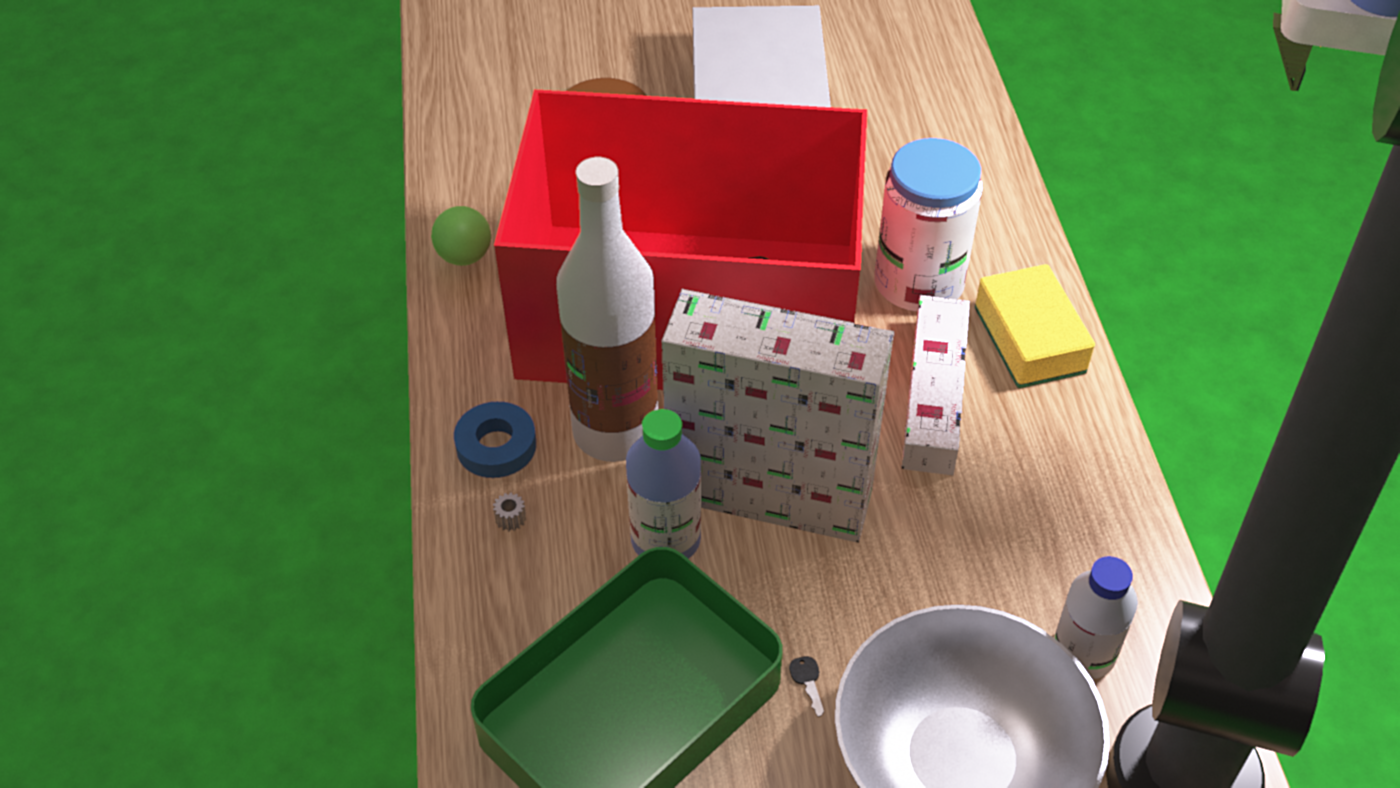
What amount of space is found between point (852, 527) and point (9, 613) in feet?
4.661

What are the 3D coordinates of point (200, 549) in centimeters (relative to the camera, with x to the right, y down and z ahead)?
(-71.7, 22.3, 224.5)

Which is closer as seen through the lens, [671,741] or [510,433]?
[671,741]

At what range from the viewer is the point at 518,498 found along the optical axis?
1.304m

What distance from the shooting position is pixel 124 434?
2.381 meters

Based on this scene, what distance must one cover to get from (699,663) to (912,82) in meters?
0.748

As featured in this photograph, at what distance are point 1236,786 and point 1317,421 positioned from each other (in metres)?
0.380

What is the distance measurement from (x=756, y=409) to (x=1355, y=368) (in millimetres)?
486

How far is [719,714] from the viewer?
114.7 centimetres

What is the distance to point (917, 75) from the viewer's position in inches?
66.43

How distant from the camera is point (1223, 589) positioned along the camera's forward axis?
0.973m

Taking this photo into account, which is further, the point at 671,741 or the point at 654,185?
the point at 654,185

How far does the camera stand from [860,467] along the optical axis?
1220 mm

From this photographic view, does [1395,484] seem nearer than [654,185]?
No

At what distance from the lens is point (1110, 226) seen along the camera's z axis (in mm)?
2662

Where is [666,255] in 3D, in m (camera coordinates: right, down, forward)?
(-0.027, -0.113, 1.275)

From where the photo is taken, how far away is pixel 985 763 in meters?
1.166
